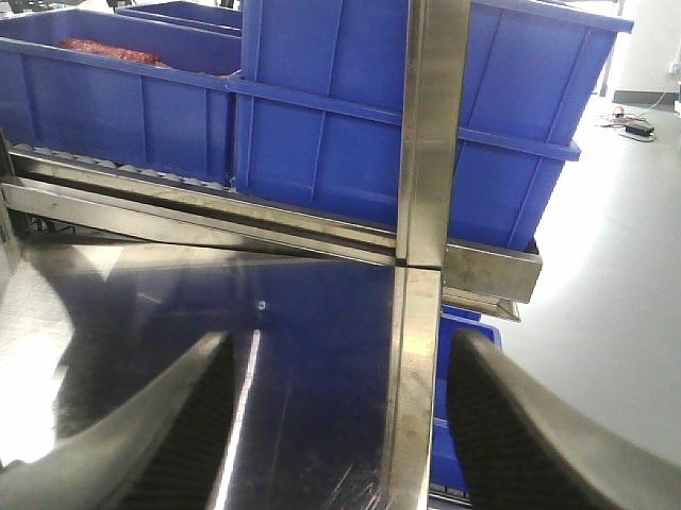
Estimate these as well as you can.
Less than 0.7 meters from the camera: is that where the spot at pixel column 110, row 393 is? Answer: yes
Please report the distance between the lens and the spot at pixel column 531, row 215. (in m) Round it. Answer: 0.73 meters
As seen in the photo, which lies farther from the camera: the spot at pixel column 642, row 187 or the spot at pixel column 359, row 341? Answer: the spot at pixel column 642, row 187
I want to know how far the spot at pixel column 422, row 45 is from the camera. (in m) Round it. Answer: 0.57 meters
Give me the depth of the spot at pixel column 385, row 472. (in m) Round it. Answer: 0.41 meters
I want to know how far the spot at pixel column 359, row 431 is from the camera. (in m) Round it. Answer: 0.45 meters
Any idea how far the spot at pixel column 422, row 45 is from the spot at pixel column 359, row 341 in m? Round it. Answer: 0.33 meters
